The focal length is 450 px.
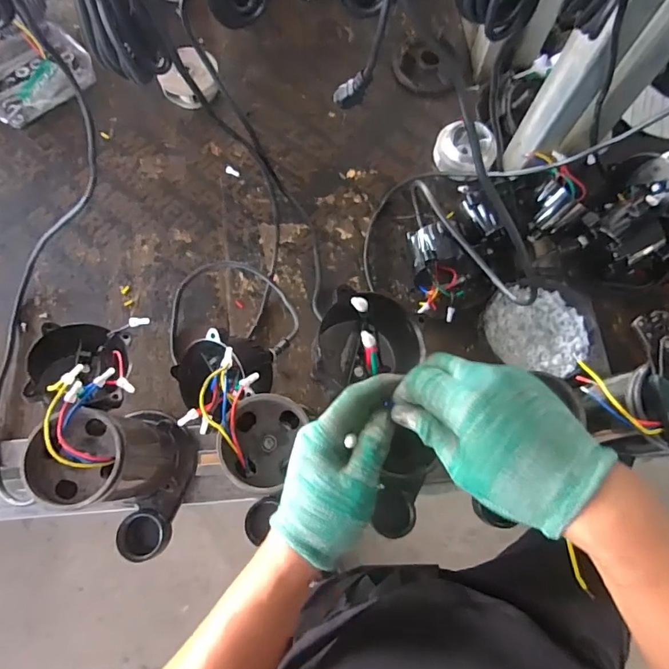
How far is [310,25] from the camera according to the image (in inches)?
30.98

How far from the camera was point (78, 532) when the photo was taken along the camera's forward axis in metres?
1.28

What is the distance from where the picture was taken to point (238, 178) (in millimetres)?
717

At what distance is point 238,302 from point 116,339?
0.20 metres

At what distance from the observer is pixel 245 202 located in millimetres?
702

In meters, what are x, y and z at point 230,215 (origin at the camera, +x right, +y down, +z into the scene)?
(-0.160, -0.182, 0.690)

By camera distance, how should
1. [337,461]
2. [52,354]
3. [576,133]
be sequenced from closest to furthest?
[337,461] → [52,354] → [576,133]

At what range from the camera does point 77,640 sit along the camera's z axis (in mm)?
1219

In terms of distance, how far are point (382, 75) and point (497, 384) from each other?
683mm

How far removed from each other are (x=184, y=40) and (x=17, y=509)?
76.9cm

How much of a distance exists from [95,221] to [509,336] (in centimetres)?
63.8

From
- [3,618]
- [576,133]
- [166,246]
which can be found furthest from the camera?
[3,618]

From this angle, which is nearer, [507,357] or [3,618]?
[507,357]

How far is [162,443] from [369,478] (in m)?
0.34

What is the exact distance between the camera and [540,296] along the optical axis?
2.073 feet

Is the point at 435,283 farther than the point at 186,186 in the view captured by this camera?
No

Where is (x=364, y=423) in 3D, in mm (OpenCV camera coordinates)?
(23, 67, 341)

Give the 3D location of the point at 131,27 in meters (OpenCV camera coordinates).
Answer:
(-0.159, -0.240, 0.352)

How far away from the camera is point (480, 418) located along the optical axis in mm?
271

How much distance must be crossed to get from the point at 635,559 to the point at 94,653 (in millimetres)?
1474

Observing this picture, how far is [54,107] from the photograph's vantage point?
2.374 feet

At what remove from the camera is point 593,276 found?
65.6 centimetres
